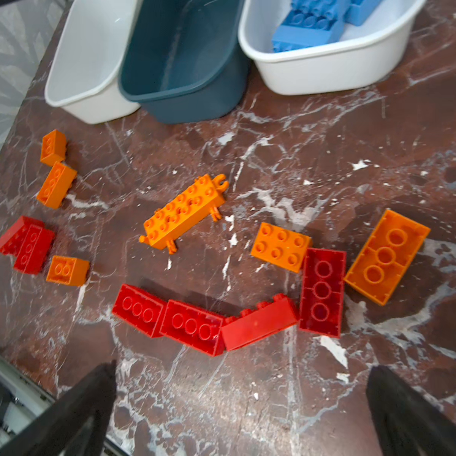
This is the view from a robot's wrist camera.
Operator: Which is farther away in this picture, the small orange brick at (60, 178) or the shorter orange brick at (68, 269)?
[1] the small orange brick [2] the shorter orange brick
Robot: [1] the small orange brick
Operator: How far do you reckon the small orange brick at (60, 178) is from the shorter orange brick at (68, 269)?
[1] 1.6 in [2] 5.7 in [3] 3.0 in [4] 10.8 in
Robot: [2] 5.7 in
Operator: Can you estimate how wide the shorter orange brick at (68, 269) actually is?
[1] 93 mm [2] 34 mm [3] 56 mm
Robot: [2] 34 mm
